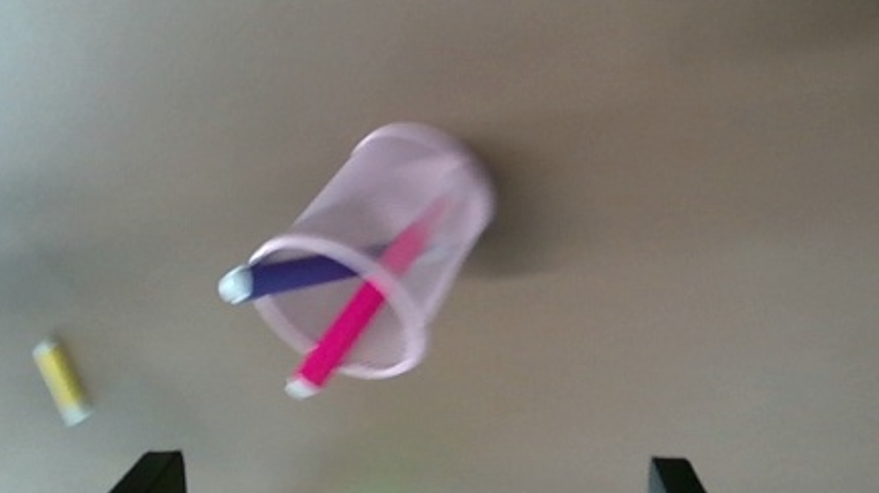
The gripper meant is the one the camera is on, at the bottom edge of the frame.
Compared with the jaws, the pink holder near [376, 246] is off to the left.
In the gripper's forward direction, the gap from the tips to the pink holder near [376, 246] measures 0.186m.
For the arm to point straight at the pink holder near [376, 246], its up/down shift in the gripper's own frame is 0.012m up.
